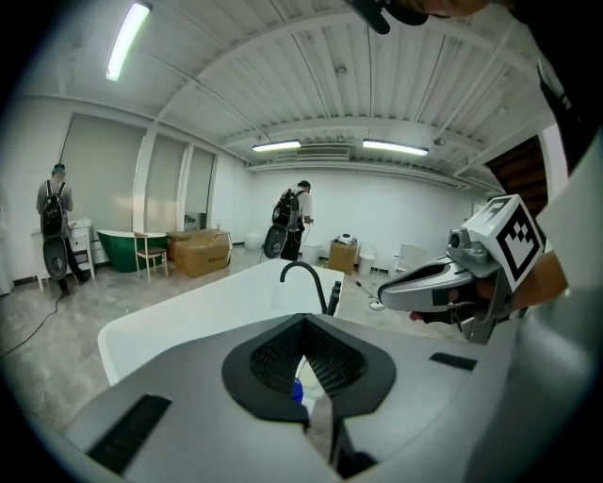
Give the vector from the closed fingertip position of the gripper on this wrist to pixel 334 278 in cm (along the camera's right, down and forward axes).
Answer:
(30.3, 28.9, 119.1)

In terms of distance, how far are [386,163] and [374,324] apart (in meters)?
3.610

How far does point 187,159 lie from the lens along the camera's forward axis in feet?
8.225

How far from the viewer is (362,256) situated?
3304 mm

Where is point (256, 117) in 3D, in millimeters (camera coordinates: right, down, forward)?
(-890, -2466, 2199)

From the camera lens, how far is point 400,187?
313.8cm

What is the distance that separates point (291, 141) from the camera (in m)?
2.587

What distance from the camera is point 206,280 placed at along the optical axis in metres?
1.959

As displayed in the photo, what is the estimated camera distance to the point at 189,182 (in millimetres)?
2809

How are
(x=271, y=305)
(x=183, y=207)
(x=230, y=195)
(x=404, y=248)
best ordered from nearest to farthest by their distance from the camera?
(x=271, y=305) → (x=404, y=248) → (x=183, y=207) → (x=230, y=195)

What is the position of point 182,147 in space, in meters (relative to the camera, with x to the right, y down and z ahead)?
(-2.790, -2.216, 2.361)

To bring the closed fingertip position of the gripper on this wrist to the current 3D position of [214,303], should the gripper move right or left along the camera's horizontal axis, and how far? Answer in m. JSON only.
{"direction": "left", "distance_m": 0.552}

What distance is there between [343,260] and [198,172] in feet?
13.863

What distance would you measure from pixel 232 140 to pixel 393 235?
4.756m

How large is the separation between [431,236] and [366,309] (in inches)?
117.21

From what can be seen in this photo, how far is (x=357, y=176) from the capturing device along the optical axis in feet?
11.465

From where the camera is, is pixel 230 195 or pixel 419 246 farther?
pixel 230 195

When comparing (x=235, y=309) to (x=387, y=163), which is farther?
(x=387, y=163)

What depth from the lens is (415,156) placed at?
8.206ft

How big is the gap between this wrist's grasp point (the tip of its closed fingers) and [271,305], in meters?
1.377

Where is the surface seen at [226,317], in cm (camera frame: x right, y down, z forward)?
(-49.9, 49.7, 81.6)

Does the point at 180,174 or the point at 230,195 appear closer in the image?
the point at 180,174

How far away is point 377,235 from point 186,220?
4.939 meters

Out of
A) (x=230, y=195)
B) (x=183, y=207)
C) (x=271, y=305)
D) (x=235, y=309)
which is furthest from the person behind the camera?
(x=230, y=195)

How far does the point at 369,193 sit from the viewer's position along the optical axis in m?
3.441

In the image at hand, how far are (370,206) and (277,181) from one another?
9.515ft

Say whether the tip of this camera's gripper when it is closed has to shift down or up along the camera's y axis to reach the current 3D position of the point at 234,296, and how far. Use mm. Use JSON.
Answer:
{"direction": "down", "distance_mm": 334}
